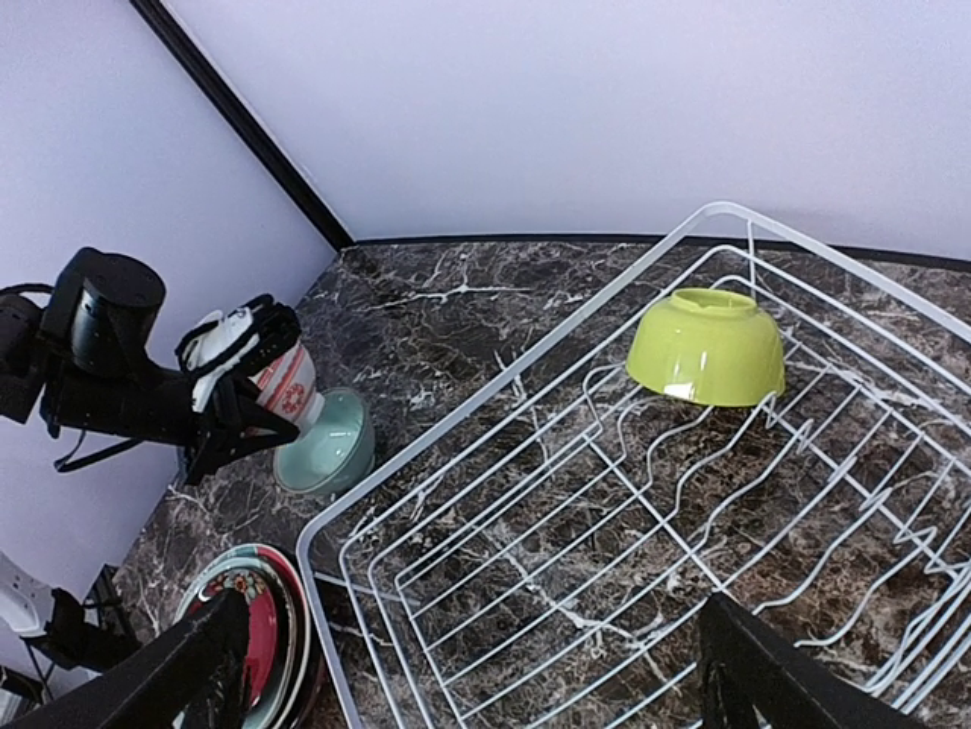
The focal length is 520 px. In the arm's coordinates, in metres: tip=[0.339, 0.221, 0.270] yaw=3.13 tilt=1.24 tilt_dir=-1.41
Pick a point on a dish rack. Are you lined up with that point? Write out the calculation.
Dish rack: at (534, 558)
Where the gripper would land if it went straight down: (663, 705)
Error right in the picture ≈ -0.080 m
Error up in the picture ≈ 0.125 m
Picture right, in the arm's axes = (cos(yaw), sin(yaw)) = (cos(3.13), sin(3.13)) = (-1.000, 0.012)
Picture up, in the arm's axes = (-sin(yaw), cos(yaw)) = (-0.012, -1.000)
Move = error right × picture right + error up × picture up = -0.080 × (-1.000, 0.012) + 0.125 × (-0.012, -1.000) = (0.079, -0.126) m
Target = tip + move = (0.339, 0.221) + (0.079, -0.126) = (0.418, 0.095) m
Length of the move = √(0.079² + (-0.126)²) = 0.149 m
Lined up (within 0.02 m)? 0.149 ≥ 0.02, so no
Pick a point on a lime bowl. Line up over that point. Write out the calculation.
Lime bowl: at (706, 348)
Where the gripper would land if it went straight down: (663, 705)
Error right in the picture ≈ 0.078 m
Error up in the picture ≈ 0.178 m
Picture right, in the arm's axes = (cos(yaw), sin(yaw)) = (cos(3.13), sin(3.13)) = (-1.000, 0.012)
Picture up, in the arm's axes = (-sin(yaw), cos(yaw)) = (-0.012, -1.000)
Move = error right × picture right + error up × picture up = 0.078 × (-1.000, 0.012) + 0.178 × (-0.012, -1.000) = (-0.080, -0.177) m
Target = tip + move = (0.339, 0.221) + (-0.080, -0.177) = (0.259, 0.044) m
Length of the move = √((-0.080)² + (-0.177)²) = 0.194 m
Lined up to begin with (within 0.02 m)? 0.194 ≥ 0.02, so no
